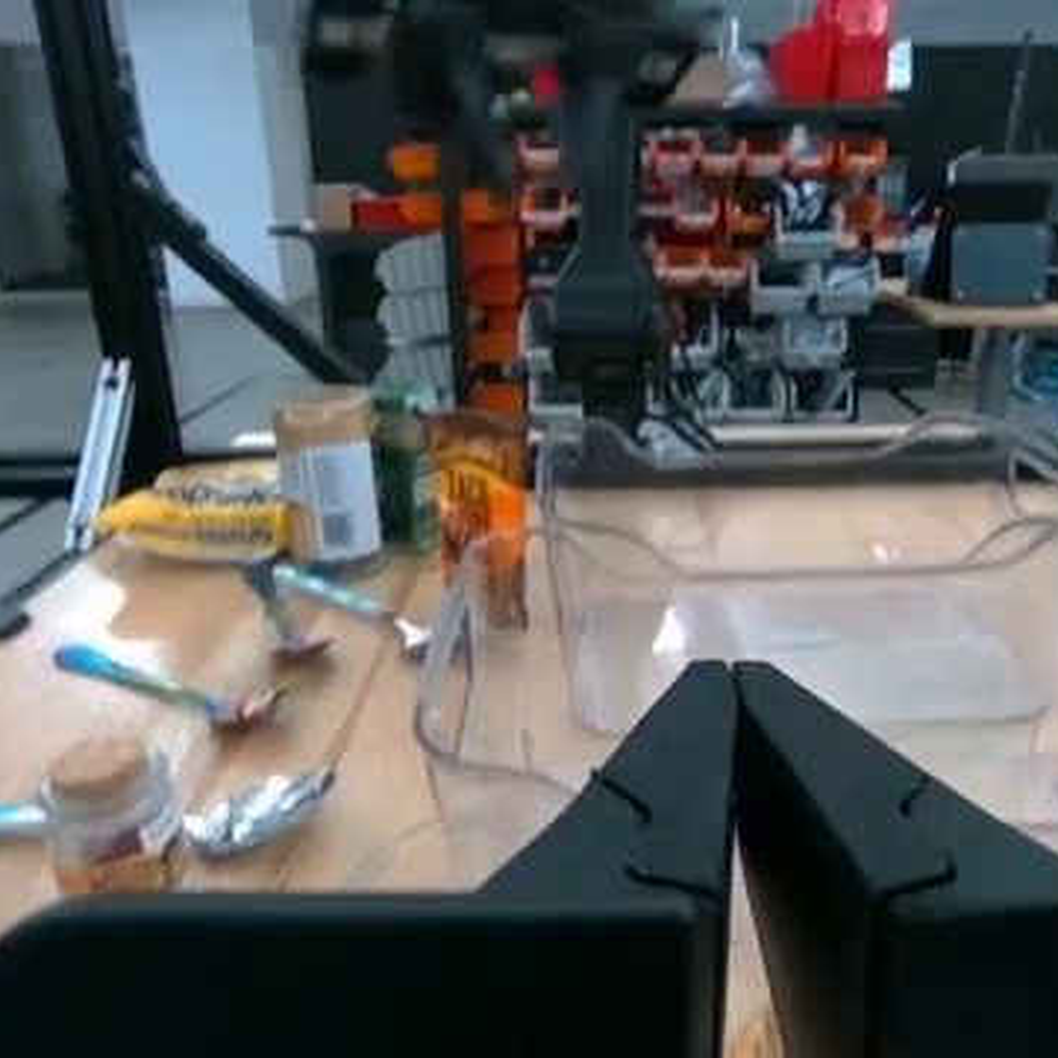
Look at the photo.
1. The length of the yellow ramen packet seen at x=207, y=515 is what in cm? Tell me briefly.
Probably 11.6 cm.
2. Tell me the distance from the viewpoint to the green-lidded jar seen at x=404, y=474. [cm] Tell me briefly.
About 60.8 cm from the camera.
3. Kindly provide the distance between the green-lidded jar seen at x=404, y=474 and the yellow ramen packet seen at x=207, y=515. [cm] Tell me briefly.
roughly 12.7 cm
4. depth of the yellow ramen packet seen at x=207, y=515
[cm] Answer in a sentence.
That's 60.0 cm.
